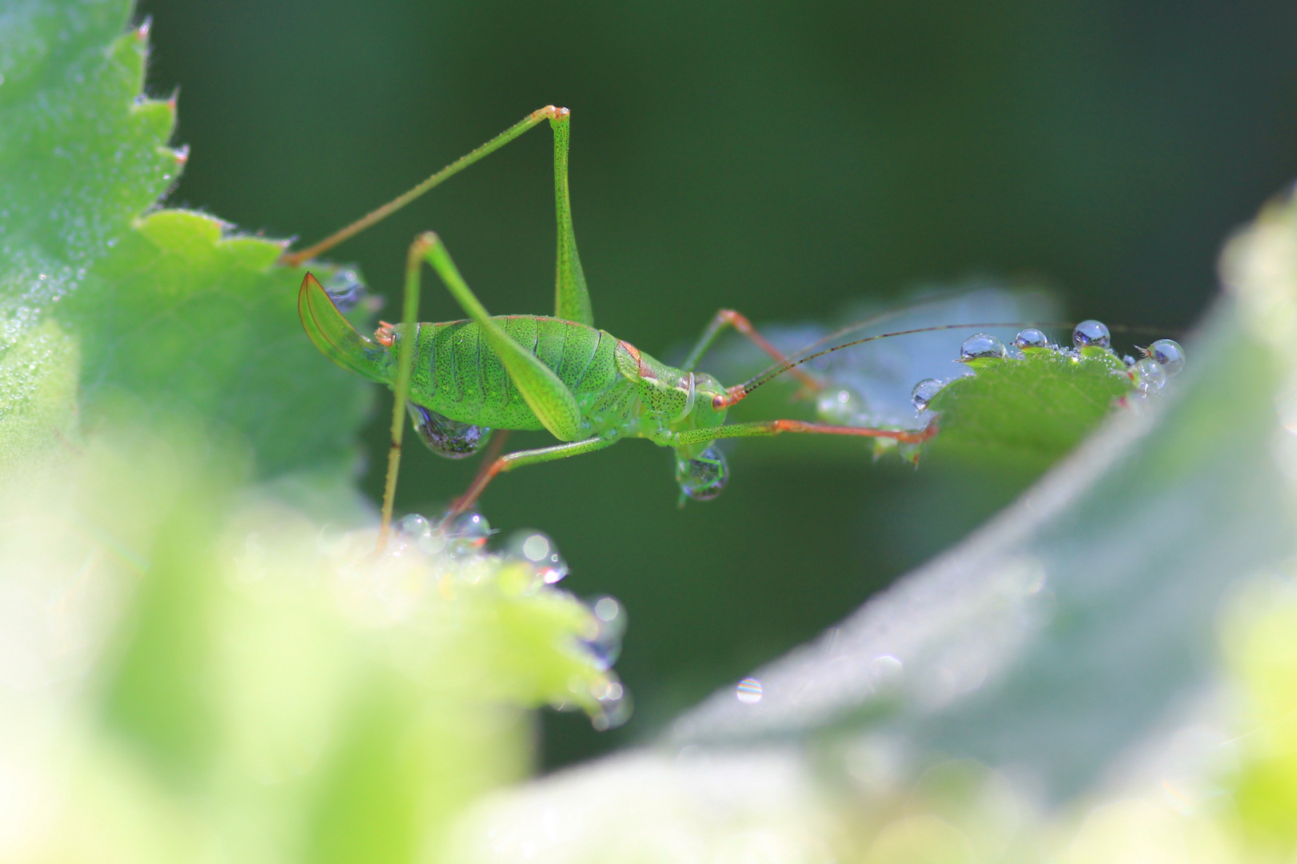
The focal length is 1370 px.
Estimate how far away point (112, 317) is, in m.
0.037
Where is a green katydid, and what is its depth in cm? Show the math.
Position in the image: (541, 365)
Opposite edges: (302, 302), (925, 438)
Size in the image = sqrt((925 - 302)^2 + (438 - 302)^2) = 638 px
Real size: about 2.5 cm
Depth = focal length * real size / size in the image = 1370 * 2.5 / 638 = 5.4 cm
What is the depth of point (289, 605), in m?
0.023
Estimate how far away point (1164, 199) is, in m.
0.054
